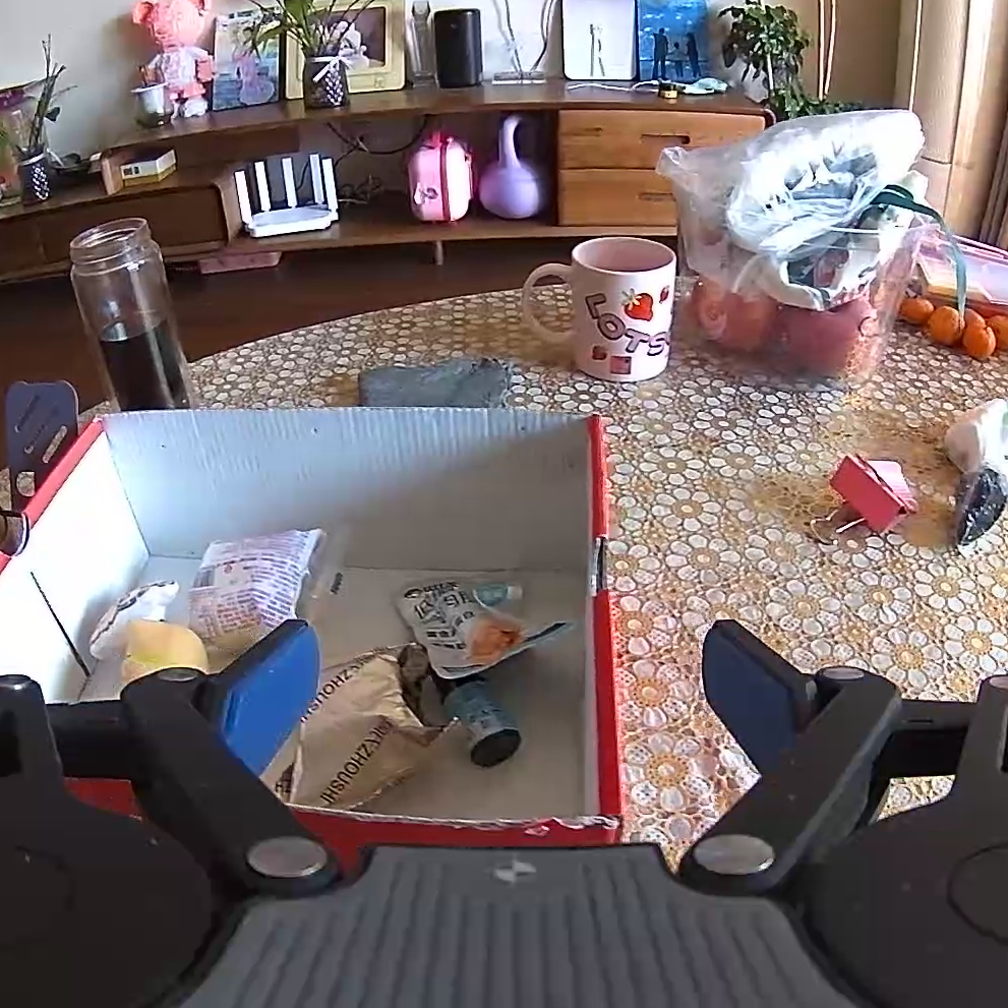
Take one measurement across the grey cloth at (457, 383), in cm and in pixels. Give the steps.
Actual size: about 11.6 cm
Endpoints: (358, 383), (511, 383)
Size in pixels = 511 - 358 = 153 px
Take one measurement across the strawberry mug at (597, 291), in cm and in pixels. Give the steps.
Actual size: about 11.4 cm
Endpoints: (591, 375), (602, 236)
Size in pixels = sqrt((602 - 591)^2 + (375 - 236)^2) = 139 px
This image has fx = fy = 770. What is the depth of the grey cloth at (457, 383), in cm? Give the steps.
Depth = focal length * actual size / size in pixels = 770 * 11.6 / 153 = 58.4 cm
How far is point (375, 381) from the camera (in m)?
0.578
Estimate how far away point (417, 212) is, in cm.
177.2
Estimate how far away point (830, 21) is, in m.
1.575
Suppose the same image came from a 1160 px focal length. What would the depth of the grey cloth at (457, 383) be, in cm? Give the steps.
Depth = focal length * actual size / size in pixels = 1160 * 11.6 / 153 = 87.9 cm
